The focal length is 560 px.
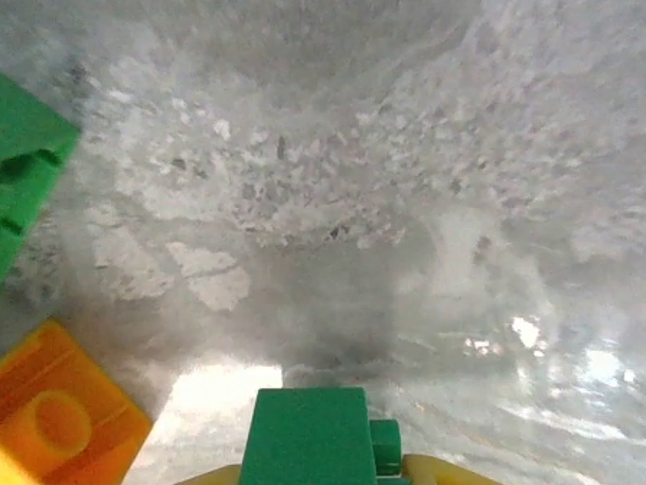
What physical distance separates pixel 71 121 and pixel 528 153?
0.080 m

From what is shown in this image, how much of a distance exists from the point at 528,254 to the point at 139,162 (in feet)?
0.237

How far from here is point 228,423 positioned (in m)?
0.118

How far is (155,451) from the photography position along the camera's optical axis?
0.121 metres

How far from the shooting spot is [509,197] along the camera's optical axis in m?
0.099

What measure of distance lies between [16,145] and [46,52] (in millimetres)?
23

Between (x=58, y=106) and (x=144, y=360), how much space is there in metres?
0.051

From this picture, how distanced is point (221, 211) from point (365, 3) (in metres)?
0.043

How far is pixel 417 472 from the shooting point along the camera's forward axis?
84 millimetres

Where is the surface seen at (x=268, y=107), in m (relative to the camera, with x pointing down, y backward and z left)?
(-0.023, -0.097, 0.009)

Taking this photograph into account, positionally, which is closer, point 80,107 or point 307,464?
point 307,464

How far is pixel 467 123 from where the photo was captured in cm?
9.6

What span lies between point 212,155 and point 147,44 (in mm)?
21

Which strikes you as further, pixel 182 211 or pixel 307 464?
pixel 182 211

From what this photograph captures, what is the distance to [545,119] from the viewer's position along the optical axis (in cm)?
9.5

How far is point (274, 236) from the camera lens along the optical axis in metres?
0.104

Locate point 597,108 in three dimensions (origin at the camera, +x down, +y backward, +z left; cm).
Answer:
(-2.2, -9.4, -4.5)

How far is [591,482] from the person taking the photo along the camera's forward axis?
117mm

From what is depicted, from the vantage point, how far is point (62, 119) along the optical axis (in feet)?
0.325

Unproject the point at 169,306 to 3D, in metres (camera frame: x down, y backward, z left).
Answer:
(0.013, -0.110, 0.030)
